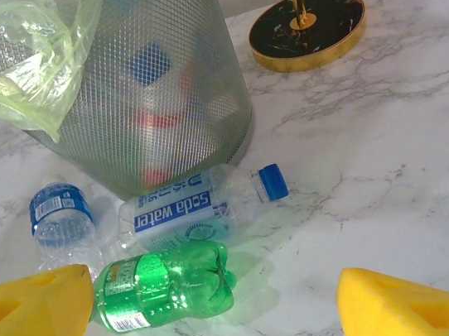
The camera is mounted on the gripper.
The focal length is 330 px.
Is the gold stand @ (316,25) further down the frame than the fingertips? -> no
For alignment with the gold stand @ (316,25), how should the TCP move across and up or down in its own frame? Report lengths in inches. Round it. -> right: 5 inches; up: 2 inches
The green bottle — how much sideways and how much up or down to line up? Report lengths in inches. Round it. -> left: 2 inches; down: 5 inches
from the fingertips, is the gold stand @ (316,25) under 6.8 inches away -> no
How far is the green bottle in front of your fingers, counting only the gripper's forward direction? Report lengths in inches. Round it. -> 5 inches
